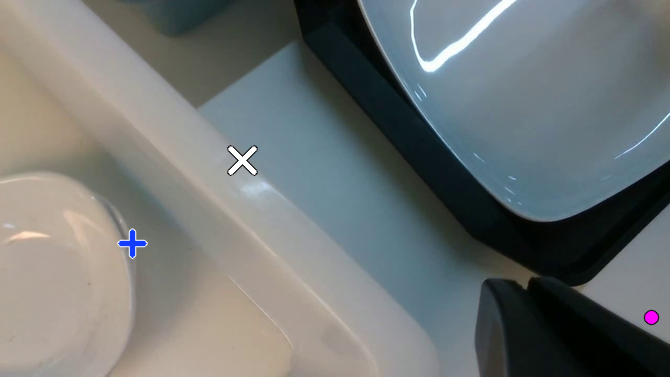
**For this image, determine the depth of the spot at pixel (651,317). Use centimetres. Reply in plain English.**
It's about 31.9 cm away.

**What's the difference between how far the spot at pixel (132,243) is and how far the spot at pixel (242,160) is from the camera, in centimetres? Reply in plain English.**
Approximately 12.1 cm.

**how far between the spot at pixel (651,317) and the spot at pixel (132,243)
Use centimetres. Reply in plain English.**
Close to 34.1 cm.

